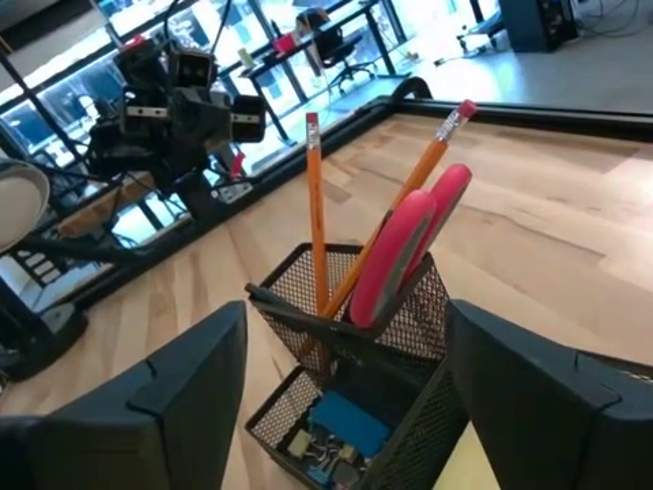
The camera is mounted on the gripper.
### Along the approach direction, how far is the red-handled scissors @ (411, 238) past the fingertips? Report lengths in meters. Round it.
0.07 meters

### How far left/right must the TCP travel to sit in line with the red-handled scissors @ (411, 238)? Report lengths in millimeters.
right: 29 millimeters

